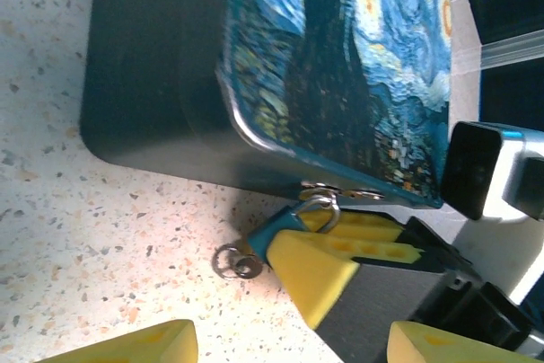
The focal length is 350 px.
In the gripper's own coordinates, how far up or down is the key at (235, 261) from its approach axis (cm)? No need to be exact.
3 cm down
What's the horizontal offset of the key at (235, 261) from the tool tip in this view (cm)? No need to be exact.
3 cm to the left
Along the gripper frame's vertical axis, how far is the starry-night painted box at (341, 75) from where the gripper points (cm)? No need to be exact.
6 cm up
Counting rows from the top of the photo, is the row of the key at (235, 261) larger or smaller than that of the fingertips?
Smaller
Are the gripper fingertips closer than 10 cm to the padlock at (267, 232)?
Yes
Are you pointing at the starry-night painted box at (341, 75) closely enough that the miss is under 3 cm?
No
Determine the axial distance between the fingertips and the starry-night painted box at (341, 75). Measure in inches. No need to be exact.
2 in
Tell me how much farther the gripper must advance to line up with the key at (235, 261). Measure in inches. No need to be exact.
3 in
